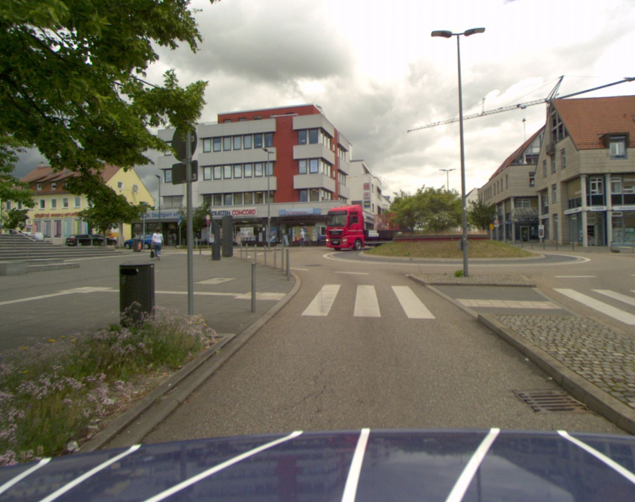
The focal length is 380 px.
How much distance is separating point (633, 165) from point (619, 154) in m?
1.63

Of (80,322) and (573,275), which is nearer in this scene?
(80,322)

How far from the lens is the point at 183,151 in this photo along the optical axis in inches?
232

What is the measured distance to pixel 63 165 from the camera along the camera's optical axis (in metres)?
2.64

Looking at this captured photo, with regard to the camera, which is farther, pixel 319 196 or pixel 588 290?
pixel 319 196

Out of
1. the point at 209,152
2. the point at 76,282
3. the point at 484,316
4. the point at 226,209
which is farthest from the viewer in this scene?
the point at 209,152

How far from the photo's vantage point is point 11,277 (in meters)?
14.5

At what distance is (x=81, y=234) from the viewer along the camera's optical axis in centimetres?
414

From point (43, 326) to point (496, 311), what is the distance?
8.66m

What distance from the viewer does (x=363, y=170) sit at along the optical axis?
6474 cm

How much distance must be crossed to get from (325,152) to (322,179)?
11.0ft

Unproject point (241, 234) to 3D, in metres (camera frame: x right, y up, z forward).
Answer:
(-8.70, 2.03, 47.19)

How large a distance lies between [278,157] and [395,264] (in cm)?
3131

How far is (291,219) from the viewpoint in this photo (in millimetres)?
44598

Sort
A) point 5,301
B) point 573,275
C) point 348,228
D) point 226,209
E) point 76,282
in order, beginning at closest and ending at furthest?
point 5,301
point 76,282
point 573,275
point 348,228
point 226,209

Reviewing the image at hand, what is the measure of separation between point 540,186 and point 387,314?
4627cm

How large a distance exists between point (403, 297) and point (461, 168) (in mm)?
4969

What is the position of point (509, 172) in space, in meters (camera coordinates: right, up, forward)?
(27.49, 11.13, 50.86)

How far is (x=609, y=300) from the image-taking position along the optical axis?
356 inches

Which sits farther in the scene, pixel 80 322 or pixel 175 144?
pixel 80 322

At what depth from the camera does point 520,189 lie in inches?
1979

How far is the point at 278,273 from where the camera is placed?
15.5 metres

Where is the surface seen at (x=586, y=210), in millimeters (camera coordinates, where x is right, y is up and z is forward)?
(25938, 3808, 33524)
